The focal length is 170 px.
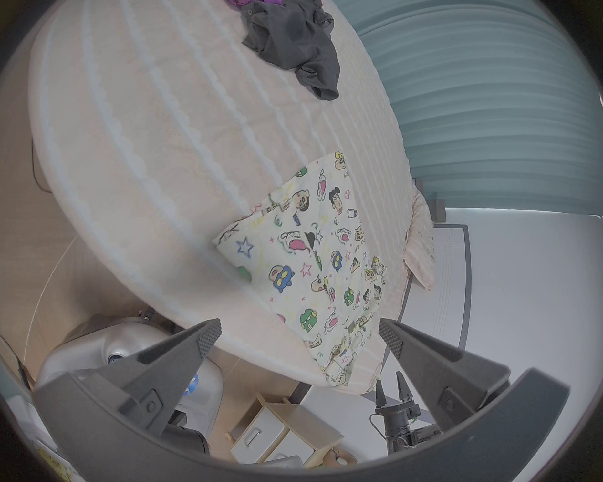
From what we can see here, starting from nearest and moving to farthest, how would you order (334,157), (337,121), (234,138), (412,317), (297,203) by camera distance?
(234,138) → (297,203) → (334,157) → (337,121) → (412,317)

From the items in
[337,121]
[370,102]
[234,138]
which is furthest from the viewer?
[370,102]

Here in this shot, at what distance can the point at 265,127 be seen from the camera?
237 mm

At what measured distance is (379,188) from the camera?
0.580 meters

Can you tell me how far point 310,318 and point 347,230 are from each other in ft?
0.755

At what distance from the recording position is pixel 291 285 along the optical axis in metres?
0.278

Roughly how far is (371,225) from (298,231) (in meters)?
0.346

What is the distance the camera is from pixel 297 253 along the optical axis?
0.918 ft

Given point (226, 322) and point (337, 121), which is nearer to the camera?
point (226, 322)

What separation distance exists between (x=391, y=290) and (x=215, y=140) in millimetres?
877

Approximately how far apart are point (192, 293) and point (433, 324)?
1.218 meters

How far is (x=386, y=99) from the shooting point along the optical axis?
0.775 m

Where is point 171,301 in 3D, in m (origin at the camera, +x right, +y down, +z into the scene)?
(-0.153, 0.071, 0.161)

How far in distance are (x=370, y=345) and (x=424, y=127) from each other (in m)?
1.601

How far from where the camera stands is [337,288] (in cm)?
39.5

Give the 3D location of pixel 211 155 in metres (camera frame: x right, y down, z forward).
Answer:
(-0.115, -0.110, 0.185)

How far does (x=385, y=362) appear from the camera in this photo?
789 mm

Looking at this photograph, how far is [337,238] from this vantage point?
387 mm

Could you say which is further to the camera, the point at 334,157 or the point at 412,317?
the point at 412,317

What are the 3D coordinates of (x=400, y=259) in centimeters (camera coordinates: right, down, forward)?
(53.1, 9.9, 82.4)

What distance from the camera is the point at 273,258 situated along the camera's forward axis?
244 millimetres

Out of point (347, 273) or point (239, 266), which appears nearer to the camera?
point (239, 266)

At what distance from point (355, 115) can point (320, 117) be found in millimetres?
224
